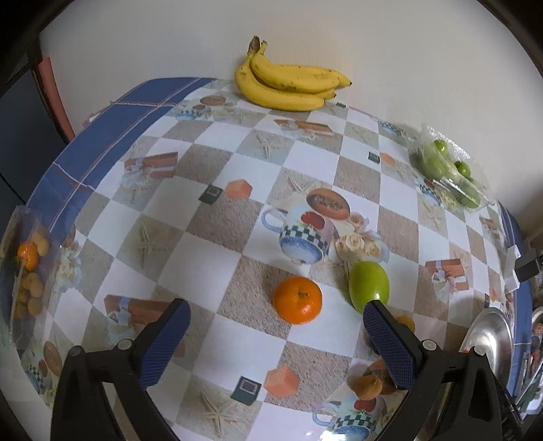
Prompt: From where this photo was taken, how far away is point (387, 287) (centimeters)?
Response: 16.2 centimeters

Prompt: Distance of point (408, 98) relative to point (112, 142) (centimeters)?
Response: 56.9 centimeters

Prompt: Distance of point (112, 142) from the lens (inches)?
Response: 10.1 inches

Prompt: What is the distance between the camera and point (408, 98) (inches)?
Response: 11.2 inches

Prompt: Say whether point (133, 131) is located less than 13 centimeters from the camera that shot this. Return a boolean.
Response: false

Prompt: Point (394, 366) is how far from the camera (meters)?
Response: 0.067 meters

